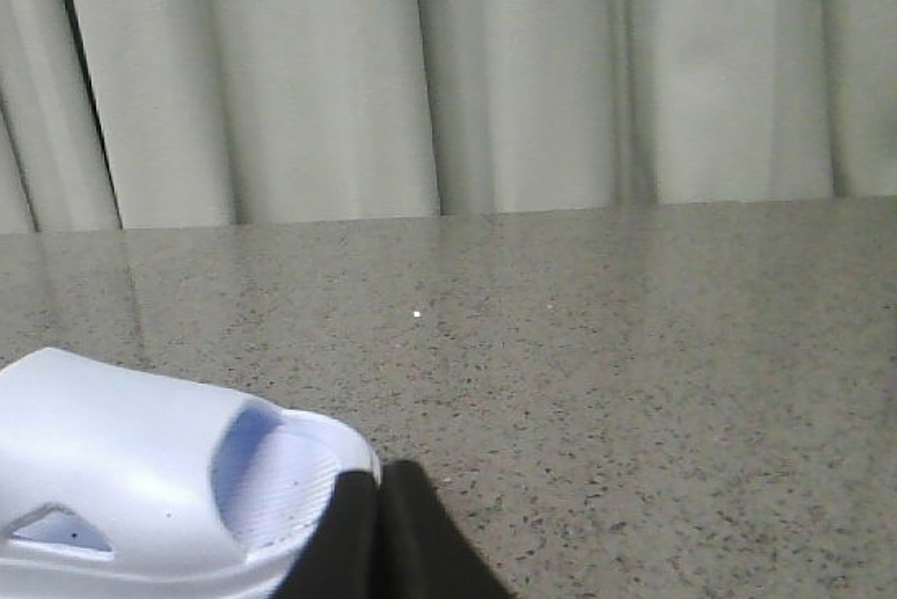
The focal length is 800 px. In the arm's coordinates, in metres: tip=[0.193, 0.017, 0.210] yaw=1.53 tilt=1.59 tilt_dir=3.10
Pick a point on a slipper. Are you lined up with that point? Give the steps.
Slipper: pixel (100, 496)
Going straight down, the gripper lands: below the image
Gap right in the image ≈ -0.084 m
Gap up in the image ≈ 0.098 m
Image right, in the arm's axes = (cos(yaw), sin(yaw)) = (cos(1.53), sin(1.53)) = (0.041, 0.999)
Image up, in the arm's axes = (-sin(yaw), cos(yaw)) = (-0.999, 0.041)
Move = gap right · image right + gap up · image up = -0.084 · (0.041, 0.999) + 0.098 · (-0.999, 0.041) = (-0.101, -0.080) m
New position = tip + move = (0.193, 0.017) + (-0.101, -0.080) = (0.092, -0.063) m
Length of the move = √((-0.101)² + (-0.080)²) = 0.129 m
Lined up (within 0.02 m)? 0.129 ≥ 0.02, so no
